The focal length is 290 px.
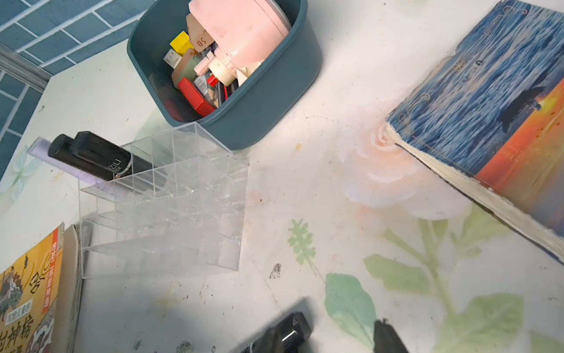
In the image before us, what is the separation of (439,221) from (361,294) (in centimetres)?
7.3

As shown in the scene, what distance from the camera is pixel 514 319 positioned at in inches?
5.99

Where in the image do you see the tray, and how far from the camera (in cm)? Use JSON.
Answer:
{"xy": [261, 102], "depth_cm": 26.7}

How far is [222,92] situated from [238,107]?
0.236 feet

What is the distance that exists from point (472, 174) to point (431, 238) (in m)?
0.049

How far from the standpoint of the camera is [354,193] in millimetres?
232

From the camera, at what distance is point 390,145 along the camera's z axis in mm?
232

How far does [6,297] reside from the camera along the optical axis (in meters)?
0.403

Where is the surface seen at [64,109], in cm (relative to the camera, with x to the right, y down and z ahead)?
(-38.1, -11.2, 57.5)

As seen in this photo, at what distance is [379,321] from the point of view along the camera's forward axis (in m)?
0.189

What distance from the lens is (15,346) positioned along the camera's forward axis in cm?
35.0

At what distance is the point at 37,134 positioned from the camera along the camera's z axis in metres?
0.586

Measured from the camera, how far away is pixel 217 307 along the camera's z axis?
0.257 m

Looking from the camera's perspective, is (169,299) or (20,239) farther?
(20,239)

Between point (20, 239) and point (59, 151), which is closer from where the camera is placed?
point (59, 151)

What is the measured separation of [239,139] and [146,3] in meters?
0.404

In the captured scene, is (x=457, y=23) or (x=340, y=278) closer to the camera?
(x=340, y=278)

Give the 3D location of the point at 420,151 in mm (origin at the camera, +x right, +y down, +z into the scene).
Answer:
(100, -16, 197)
